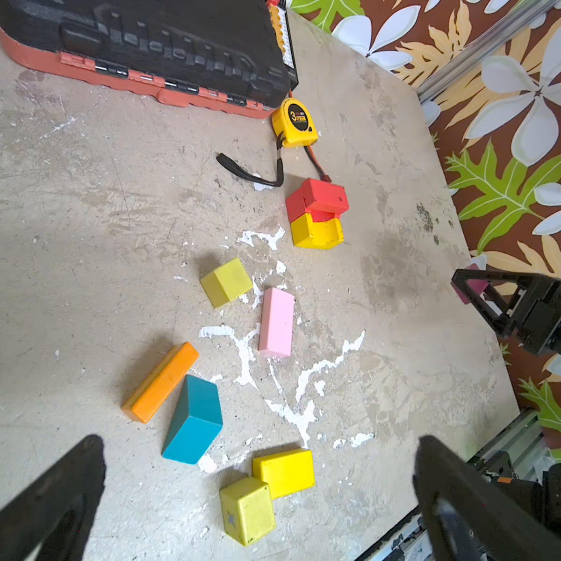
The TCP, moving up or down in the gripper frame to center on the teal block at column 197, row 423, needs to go 10.5 centimeters down.
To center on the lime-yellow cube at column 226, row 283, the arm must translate left.
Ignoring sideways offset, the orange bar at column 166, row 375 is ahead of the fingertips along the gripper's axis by 11.0 centimeters.
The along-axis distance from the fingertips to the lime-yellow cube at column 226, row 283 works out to 17.9 centimeters.
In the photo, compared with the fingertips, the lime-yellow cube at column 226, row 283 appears higher.
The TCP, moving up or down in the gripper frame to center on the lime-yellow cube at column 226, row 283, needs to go 3.9 centimeters down.
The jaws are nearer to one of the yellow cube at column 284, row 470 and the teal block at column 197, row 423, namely the teal block.
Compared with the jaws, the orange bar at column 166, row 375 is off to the left.
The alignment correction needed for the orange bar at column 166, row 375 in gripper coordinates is 6.4 centimeters left and 7.0 centimeters down.
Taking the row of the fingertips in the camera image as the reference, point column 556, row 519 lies below it.
